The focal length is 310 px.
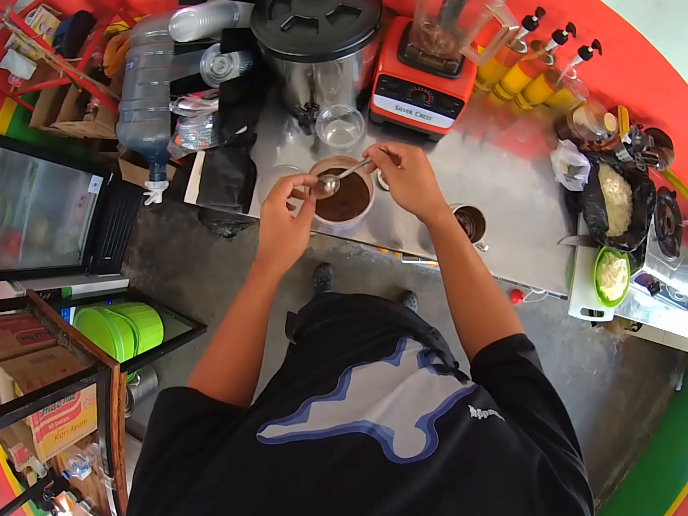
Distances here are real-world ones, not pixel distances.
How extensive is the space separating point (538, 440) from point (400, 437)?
0.503 ft

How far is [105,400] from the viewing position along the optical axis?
0.642m

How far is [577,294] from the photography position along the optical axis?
623 mm

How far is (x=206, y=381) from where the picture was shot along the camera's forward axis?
323mm

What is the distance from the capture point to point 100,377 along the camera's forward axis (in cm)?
63.5

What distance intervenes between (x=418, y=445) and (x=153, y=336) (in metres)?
1.532

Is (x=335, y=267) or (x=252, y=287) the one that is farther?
(x=335, y=267)

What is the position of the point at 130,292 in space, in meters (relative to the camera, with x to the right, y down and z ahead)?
(-1.207, 0.190, 1.410)

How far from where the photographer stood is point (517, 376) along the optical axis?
0.290m

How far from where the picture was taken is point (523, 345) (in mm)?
333

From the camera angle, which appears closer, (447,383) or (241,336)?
(447,383)

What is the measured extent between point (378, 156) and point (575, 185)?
0.528 metres

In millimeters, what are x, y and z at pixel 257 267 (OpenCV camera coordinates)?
(-117, 13, 399)

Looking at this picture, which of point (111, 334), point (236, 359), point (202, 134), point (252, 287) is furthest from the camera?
point (111, 334)

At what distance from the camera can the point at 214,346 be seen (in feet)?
1.173

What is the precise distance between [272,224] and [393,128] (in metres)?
0.403

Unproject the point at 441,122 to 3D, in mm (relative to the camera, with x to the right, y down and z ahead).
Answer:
(196, -274, 550)

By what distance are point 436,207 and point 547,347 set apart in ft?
5.001

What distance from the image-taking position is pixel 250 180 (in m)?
0.636

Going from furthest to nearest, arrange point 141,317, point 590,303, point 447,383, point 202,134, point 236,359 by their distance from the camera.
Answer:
point 141,317 → point 590,303 → point 202,134 → point 236,359 → point 447,383

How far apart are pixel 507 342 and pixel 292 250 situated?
0.315 metres

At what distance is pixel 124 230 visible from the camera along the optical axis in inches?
51.96
